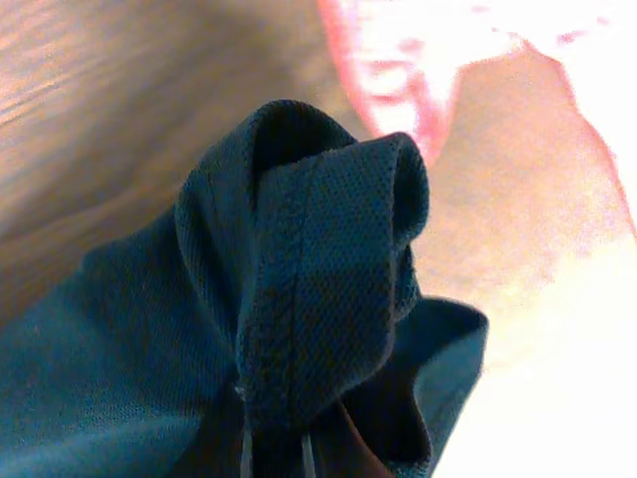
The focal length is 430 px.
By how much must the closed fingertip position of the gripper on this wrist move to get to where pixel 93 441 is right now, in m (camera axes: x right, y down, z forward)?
(-0.087, 0.053, 0.082)

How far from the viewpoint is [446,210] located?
12.13 inches

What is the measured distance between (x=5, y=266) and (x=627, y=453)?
0.488 m

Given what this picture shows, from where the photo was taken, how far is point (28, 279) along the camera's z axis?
24.0 centimetres

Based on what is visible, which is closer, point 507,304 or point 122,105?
point 122,105

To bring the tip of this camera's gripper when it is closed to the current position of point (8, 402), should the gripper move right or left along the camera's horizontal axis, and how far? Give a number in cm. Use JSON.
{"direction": "left", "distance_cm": 13.0}

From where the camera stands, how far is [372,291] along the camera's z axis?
77 millimetres

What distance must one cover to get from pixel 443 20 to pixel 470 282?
17.6 centimetres

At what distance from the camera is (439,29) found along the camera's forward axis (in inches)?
10.81

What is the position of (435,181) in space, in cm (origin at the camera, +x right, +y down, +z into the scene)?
(7.9, -3.9, 30.3)

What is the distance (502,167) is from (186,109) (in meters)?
0.219

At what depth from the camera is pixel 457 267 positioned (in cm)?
31.6

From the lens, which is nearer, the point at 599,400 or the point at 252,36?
the point at 252,36

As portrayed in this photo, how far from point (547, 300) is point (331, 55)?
24.0cm

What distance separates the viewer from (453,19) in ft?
0.901

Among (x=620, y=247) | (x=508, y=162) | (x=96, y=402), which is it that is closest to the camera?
(x=96, y=402)

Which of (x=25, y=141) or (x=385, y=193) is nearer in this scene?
(x=385, y=193)

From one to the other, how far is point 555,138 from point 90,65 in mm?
314

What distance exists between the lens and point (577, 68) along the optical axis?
31.4 centimetres

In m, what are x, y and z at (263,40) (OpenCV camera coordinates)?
(-0.034, -0.121, 0.260)

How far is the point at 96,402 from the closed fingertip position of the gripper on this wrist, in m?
0.118

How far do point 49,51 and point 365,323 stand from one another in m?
0.253

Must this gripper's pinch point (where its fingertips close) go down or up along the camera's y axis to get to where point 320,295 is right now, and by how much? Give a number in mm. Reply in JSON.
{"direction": "up", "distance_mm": 25}

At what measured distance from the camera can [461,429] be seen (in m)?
0.335

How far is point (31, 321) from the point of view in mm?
196

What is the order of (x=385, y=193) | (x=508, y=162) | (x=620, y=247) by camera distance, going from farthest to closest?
(x=620, y=247), (x=508, y=162), (x=385, y=193)

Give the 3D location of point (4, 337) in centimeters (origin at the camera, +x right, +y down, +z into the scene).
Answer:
(-15.5, 4.9, 19.7)
